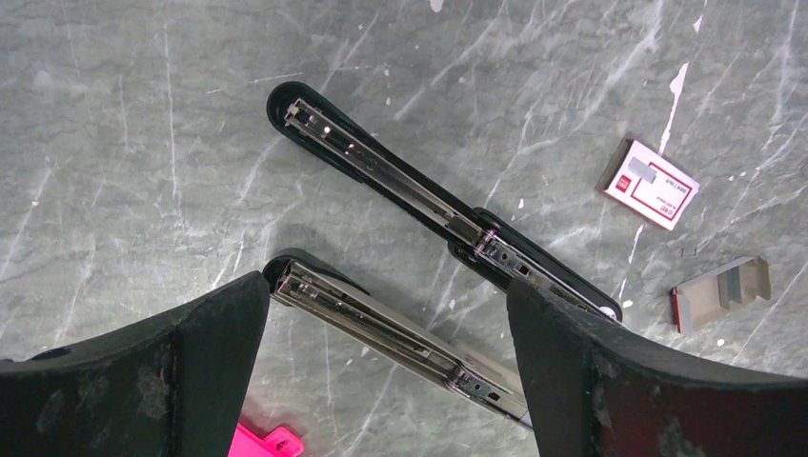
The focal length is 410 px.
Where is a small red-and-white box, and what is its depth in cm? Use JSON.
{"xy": [643, 181], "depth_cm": 27.8}
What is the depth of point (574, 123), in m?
0.268
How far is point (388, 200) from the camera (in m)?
0.255
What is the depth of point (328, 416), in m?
0.288
